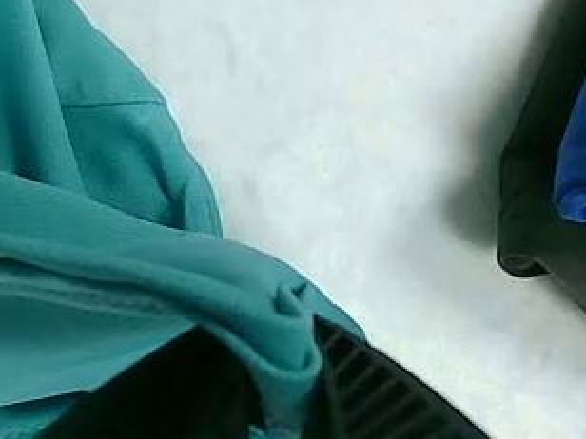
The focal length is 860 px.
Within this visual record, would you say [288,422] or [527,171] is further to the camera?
[527,171]

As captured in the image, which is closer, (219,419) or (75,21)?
(219,419)

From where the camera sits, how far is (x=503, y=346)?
0.808 ft

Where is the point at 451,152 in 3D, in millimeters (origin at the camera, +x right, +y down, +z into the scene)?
(46, -19, 249)

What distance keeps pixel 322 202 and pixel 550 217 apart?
6.2 centimetres

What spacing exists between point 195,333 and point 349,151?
123 millimetres

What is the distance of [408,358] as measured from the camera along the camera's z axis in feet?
0.792

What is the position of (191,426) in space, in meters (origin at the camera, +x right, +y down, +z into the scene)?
(-0.013, 0.026, 0.109)

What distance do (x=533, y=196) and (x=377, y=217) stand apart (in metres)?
0.044

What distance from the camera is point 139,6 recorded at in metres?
0.238

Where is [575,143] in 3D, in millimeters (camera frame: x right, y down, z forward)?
(71, -19, 212)

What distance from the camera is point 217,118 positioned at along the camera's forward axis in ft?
0.783

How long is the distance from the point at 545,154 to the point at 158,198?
0.106m

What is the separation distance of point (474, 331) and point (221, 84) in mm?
101

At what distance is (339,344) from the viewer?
0.423 ft

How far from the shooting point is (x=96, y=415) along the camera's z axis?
0.359ft

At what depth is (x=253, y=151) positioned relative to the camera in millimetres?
240

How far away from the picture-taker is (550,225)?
22.0cm

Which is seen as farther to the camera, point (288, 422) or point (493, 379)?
point (493, 379)

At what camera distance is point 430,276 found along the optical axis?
0.245 m
